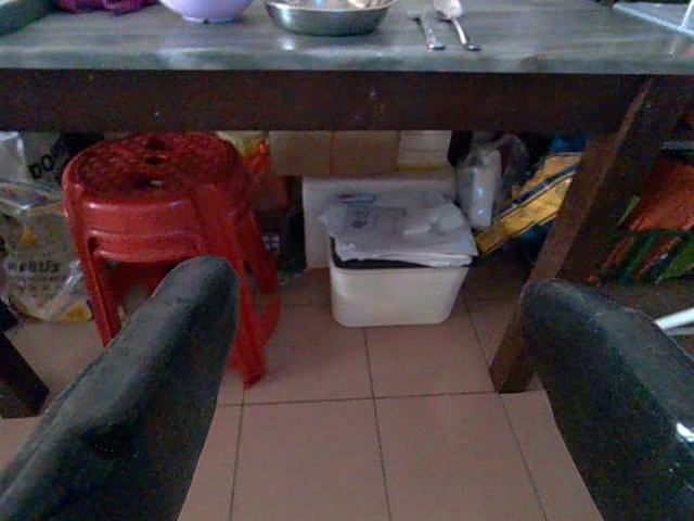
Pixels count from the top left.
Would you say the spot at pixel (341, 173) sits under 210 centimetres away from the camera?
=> Yes
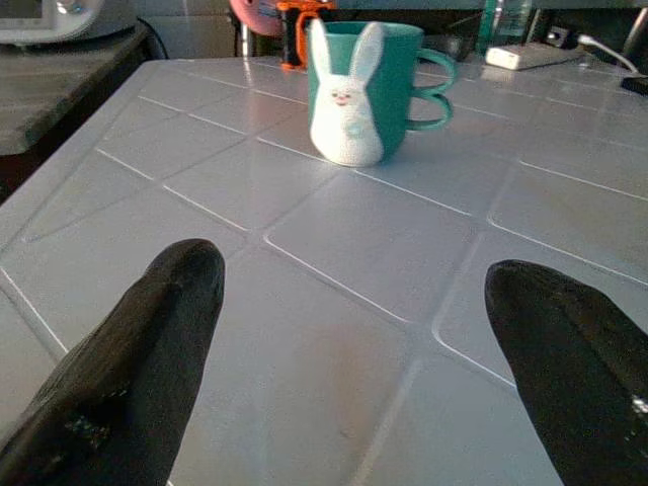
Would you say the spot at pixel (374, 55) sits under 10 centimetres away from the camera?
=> No
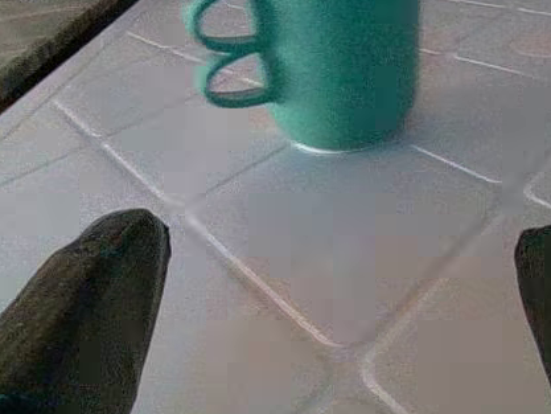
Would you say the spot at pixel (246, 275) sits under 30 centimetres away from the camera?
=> Yes
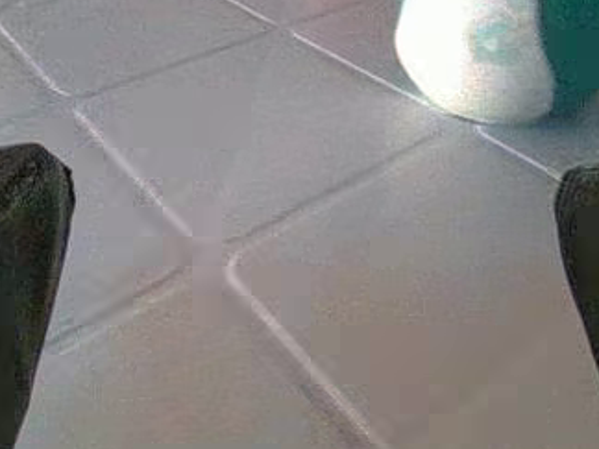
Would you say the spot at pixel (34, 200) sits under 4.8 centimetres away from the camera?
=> No
